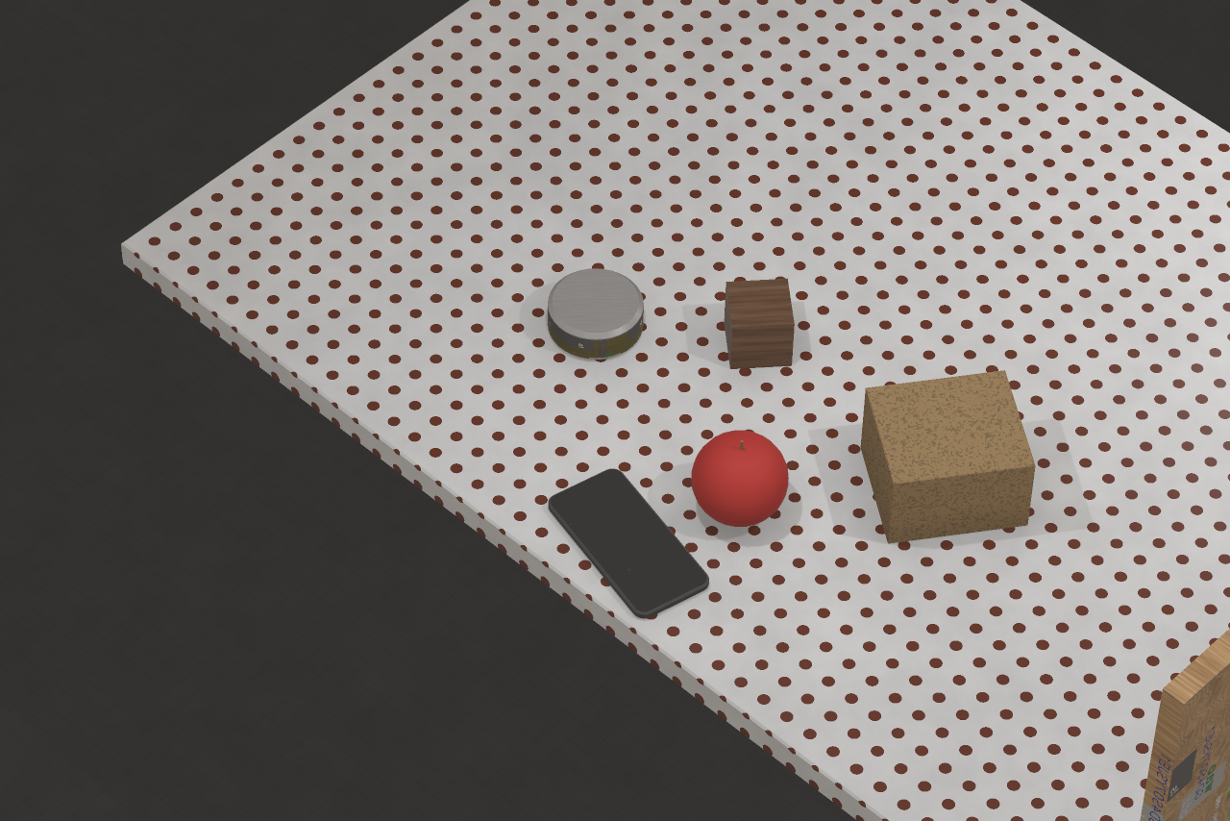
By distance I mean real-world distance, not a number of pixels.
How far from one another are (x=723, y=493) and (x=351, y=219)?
1.640 ft

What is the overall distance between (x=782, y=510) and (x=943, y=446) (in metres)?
0.155

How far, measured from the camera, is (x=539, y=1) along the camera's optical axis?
4257mm

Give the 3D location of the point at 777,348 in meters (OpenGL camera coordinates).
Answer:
(0.143, 0.055, -3.935)

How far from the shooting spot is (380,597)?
4751 millimetres

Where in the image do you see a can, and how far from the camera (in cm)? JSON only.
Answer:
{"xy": [595, 313], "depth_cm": 394.5}

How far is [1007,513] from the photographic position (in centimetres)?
381.9

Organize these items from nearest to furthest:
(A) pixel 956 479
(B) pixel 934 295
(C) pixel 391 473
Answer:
1. (A) pixel 956 479
2. (B) pixel 934 295
3. (C) pixel 391 473

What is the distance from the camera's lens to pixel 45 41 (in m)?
5.301

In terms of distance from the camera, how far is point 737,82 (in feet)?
13.742

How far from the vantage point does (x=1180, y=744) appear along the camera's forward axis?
324.6cm

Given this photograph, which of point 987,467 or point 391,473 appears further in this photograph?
point 391,473

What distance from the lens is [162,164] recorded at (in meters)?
5.169

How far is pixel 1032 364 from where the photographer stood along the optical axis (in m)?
3.959

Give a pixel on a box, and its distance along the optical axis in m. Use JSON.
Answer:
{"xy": [947, 457], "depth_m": 3.781}

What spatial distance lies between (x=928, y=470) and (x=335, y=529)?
1188 millimetres

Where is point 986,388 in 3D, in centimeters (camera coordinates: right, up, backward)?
(31.8, 1.9, -383.2)

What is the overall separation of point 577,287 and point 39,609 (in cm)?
101.2

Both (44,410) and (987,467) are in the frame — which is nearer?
(987,467)
